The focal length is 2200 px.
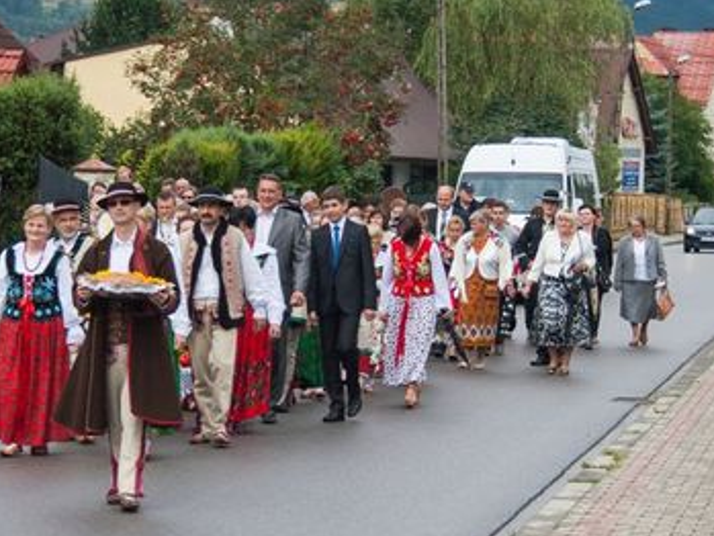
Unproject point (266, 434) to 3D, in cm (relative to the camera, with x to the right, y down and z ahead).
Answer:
(-69, 128, 1680)

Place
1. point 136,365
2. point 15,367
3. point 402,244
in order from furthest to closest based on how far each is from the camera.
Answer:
point 402,244 > point 15,367 > point 136,365

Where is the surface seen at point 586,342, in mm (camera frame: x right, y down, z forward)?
(2520, 823, 24270)

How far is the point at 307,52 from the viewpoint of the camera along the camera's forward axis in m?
47.9

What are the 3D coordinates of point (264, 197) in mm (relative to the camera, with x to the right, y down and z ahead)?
(-742, -569, 17713)

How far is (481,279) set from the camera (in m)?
24.2

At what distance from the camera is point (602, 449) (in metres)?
15.9

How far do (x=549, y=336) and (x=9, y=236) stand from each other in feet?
33.6

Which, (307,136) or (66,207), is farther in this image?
(307,136)

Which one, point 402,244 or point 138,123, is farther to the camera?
point 138,123

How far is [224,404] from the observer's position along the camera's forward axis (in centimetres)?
1598

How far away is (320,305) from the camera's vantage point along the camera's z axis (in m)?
18.3

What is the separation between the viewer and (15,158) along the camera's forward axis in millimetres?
32582

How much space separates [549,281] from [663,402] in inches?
148

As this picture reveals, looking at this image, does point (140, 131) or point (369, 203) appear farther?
point (140, 131)

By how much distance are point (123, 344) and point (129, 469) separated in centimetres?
72

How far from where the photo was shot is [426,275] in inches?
792

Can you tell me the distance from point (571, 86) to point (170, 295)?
5497cm

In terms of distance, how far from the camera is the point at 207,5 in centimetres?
4757

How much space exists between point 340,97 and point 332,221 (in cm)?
2964

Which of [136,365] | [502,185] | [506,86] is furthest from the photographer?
[506,86]

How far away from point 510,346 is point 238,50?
2070 centimetres

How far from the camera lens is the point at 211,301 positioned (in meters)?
15.8
